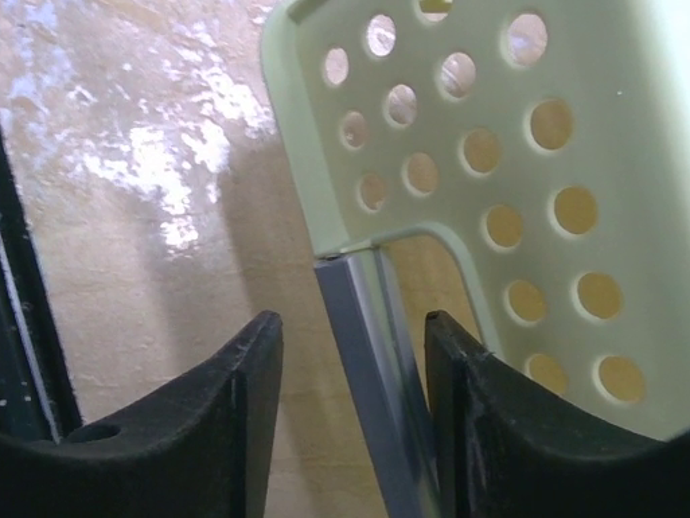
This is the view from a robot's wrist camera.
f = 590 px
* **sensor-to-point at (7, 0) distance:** 18.9 centimeters
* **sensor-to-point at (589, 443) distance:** 6.8 centimeters
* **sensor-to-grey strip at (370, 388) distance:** 12.5 centimeters
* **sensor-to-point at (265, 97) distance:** 21.2 centimeters
